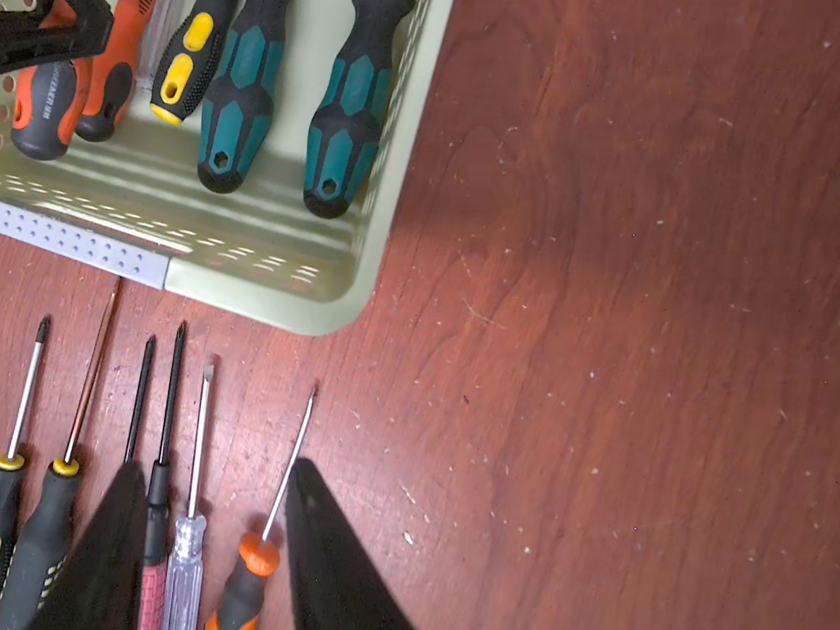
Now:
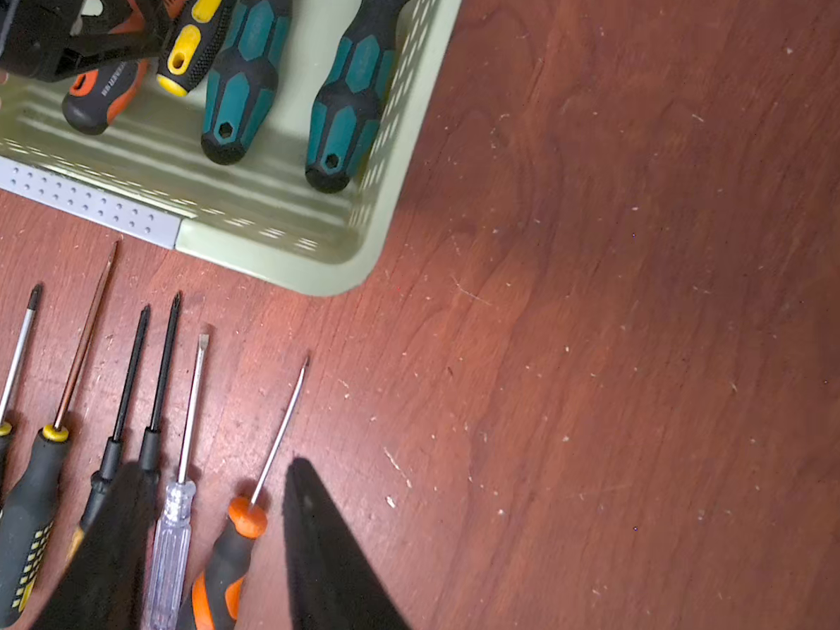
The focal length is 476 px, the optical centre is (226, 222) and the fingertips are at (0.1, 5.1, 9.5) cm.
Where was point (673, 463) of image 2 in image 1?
[717, 499]
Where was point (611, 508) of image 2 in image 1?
[649, 547]
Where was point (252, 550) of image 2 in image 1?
[265, 589]
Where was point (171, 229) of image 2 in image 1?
[160, 269]
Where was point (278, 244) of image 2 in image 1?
[270, 281]
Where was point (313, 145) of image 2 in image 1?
[310, 171]
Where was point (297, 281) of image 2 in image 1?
[290, 320]
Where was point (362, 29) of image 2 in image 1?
[356, 49]
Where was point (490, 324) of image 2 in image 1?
[507, 349]
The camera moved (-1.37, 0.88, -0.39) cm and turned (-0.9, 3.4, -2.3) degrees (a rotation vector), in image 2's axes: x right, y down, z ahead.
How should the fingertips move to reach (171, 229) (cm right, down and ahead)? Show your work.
Match in image 1: (160, 269)
Lens distortion: small
With the camera's turn undone = (160, 269) rotated by (0.9, -3.4, 2.3) degrees = (129, 259)
Shift in x = 129 - 171 = -42 px
Pixels from centre = 129 - 226 = -97 px
Depth = (focal length * move right - pixels from centre * move ahead) / shift = (476 * (-1.37) - (-97) * (-0.39)) / (-42) = (-652.12 - 37.83) / (-42) = -689.95 / (-42) = 16.4 cm
Right of the camera = (x - centre x) * depth / focal length = (171 - 226) * 16.4 / 476 = -1.9 cm
Down from the camera = (y - centre y) * depth / focal length = (229 - 222) * 16.4 / 476 = 0.2 cm
Offset = (right, down, depth) - fingertips = (-1.9, 0.2, 16.4) - (0.1, 5.1, 9.5) = (-2.0, -4.9, 6.9) cm
Would closing now pinch that exact spot? no
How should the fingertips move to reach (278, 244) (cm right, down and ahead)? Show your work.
Match in image 1: (270, 281)
Lens distortion: small
With the camera's turn undone = (270, 281) rotated by (0.9, -3.4, 2.3) degrees = (239, 274)
Shift in x = 239 - 278 = -39 px
Pixels from centre = 239 - 226 = 13 px
Depth = (focal length * move right - pixels from centre * move ahead) / shift = (476 * (-1.37) - 13 * (-0.39)) / (-39) = (-652.12 - (-5.07)) / (-39) = -647.05 / (-39) = 16.6 cm
Right of the camera = (x - centre x) * depth / focal length = (278 - 226) * 16.6 / 476 = 1.8 cm
Down from the camera = (y - centre y) * depth / focal length = (244 - 222) * 16.6 / 476 = 0.8 cm
Offset = (right, down, depth) - fingertips = (1.8, 0.8, 16.6) - (0.1, 5.1, 9.5) = (1.7, -4.3, 7.1) cm
Would closing now pinch that exact spot? no
